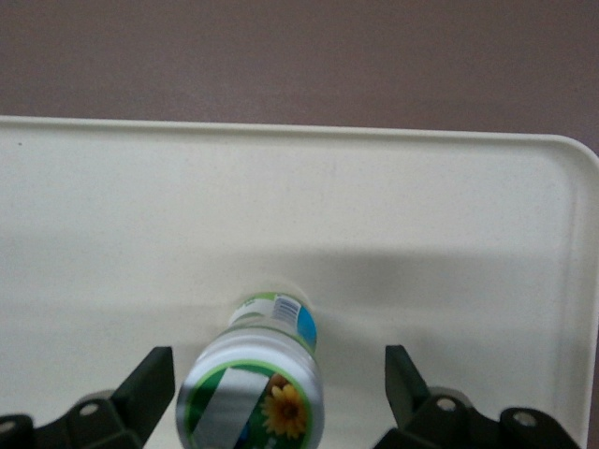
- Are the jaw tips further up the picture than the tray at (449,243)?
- No.
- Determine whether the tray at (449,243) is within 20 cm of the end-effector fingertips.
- Yes.
